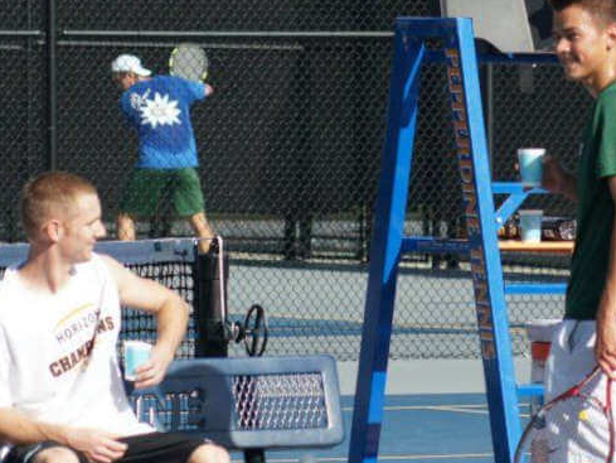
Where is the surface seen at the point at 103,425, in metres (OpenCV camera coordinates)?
(-0.54, 0.51, 12.36)

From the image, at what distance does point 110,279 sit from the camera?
1264cm

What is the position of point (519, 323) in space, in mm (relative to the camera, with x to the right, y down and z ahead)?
(1447, 629, 32074)

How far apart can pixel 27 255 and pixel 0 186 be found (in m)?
30.2

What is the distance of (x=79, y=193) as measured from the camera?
39.7ft

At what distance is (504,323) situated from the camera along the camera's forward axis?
13486mm

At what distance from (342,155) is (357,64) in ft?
2.67

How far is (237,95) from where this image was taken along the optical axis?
42314 mm

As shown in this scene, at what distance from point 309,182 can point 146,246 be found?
2685cm

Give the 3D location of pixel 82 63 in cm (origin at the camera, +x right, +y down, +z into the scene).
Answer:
(-207, -154, 4314)

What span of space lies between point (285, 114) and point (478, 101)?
2793 cm

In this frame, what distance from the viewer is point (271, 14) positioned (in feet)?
141

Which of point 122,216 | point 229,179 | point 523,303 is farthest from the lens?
point 229,179

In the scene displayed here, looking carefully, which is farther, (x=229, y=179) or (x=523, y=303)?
(x=229, y=179)

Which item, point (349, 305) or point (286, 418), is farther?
point (349, 305)

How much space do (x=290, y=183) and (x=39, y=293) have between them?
1158 inches

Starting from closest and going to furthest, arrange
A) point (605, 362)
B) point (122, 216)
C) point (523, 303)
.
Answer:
point (605, 362) < point (122, 216) < point (523, 303)

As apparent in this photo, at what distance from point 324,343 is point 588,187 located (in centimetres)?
1661

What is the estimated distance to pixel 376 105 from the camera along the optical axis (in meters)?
40.9

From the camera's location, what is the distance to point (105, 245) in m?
14.9

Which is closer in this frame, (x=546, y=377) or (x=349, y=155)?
(x=546, y=377)

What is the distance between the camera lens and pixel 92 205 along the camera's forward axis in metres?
12.1

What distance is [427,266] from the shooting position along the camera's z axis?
140ft
